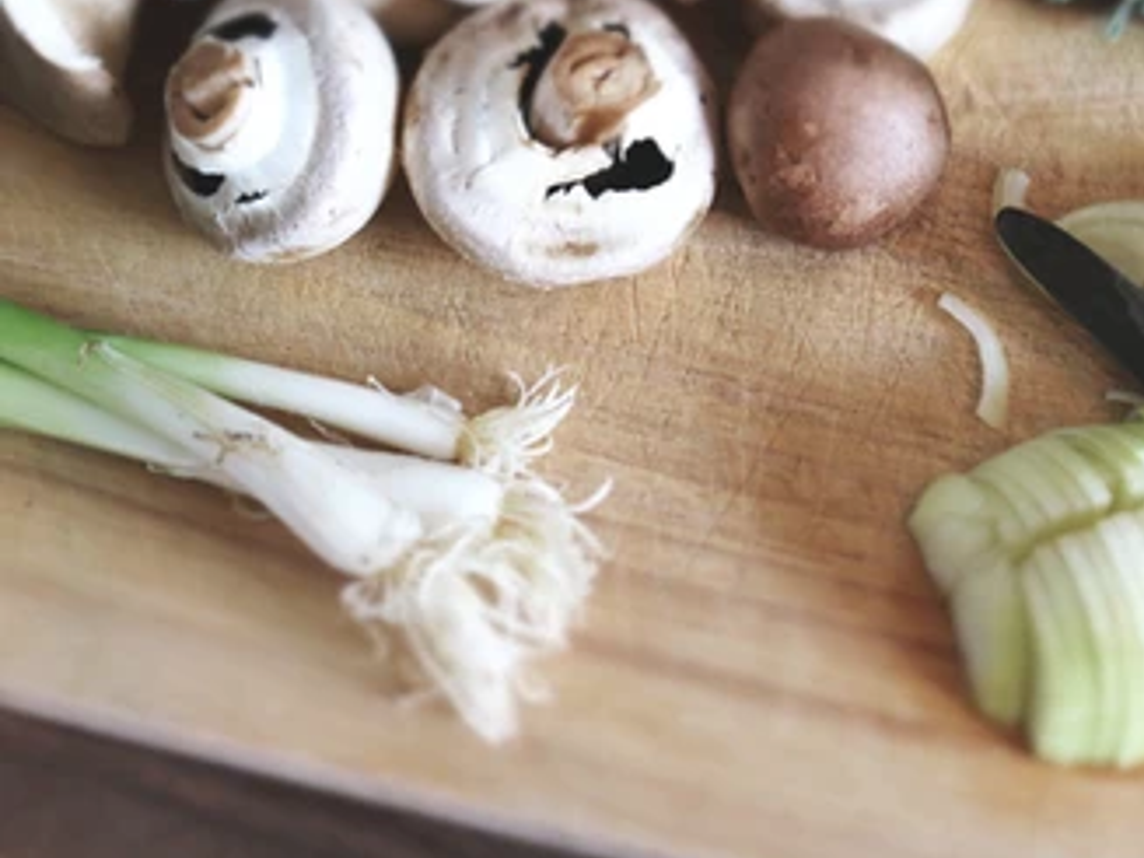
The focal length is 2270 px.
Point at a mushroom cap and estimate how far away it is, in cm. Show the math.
Location: (544, 180)
Endpoints: (411, 106), (715, 187)
Size in the image = √((715 - 411)² + (187 - 106)²) = 315 px
Actual size ≈ 5.3 cm
Distance = focal length × actual size / size in the image = 2270 × 5.3 / 315 = 38.2 cm
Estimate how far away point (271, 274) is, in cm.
39.6
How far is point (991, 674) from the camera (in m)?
0.351
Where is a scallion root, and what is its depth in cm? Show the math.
Location: (484, 604)
Endpoints: (414, 677), (582, 509)
Size in the image = √((582 - 414)² + (677 - 509)²) = 238 px
Actual size ≈ 3.7 cm
Distance = focal length × actual size / size in the image = 2270 × 3.7 / 238 = 35.3 cm
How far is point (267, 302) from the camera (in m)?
0.394
